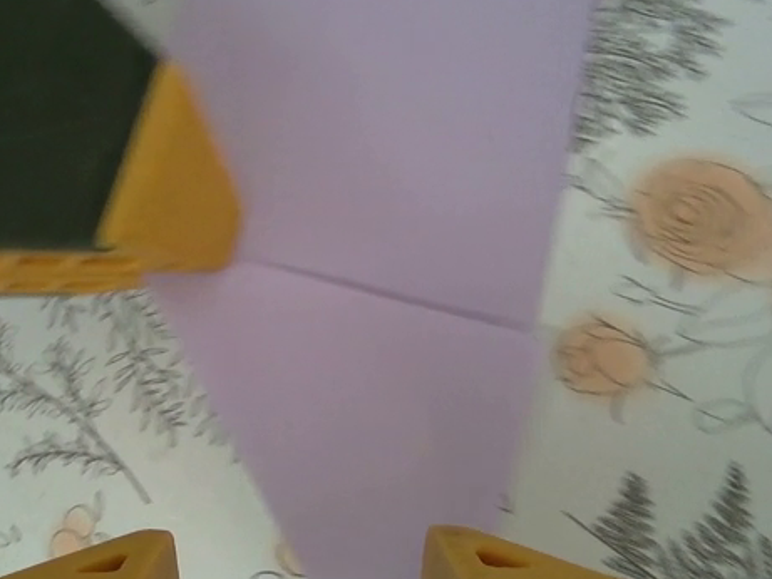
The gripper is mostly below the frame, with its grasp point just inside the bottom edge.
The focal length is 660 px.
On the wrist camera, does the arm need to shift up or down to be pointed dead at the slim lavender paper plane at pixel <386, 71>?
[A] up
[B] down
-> [A] up
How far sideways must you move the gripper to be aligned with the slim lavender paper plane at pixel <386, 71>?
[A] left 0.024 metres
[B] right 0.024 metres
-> [B] right 0.024 metres
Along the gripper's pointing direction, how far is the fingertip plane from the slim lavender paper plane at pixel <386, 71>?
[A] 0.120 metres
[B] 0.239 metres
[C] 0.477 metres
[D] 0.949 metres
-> [A] 0.120 metres
